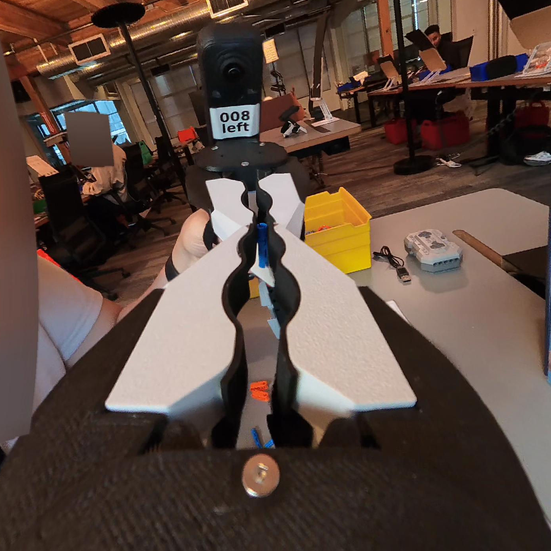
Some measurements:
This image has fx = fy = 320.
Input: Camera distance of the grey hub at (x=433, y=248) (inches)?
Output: approximately 20.5 inches
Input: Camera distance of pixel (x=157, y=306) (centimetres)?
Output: approximately 8.8 centimetres
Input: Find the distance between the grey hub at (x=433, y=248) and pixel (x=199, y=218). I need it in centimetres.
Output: approximately 40.6 centimetres
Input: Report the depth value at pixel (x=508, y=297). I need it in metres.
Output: approximately 0.435 metres
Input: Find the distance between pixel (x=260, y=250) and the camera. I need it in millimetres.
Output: approximately 143 millimetres
